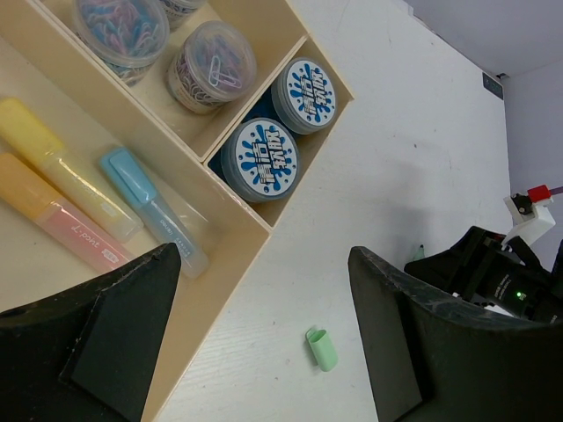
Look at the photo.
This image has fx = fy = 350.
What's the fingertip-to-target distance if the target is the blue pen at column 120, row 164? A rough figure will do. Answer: Approx. 157 mm.
